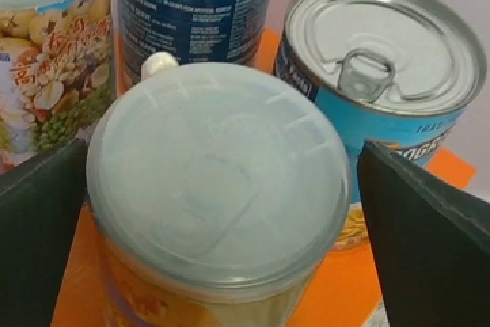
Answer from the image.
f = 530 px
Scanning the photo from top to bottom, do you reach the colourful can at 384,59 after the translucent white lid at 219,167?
No.

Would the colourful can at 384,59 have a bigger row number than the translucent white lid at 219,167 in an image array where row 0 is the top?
No.

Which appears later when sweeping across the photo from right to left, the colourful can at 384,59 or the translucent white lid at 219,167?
The translucent white lid.

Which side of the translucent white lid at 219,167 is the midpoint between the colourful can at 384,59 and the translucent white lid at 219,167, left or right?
Right.

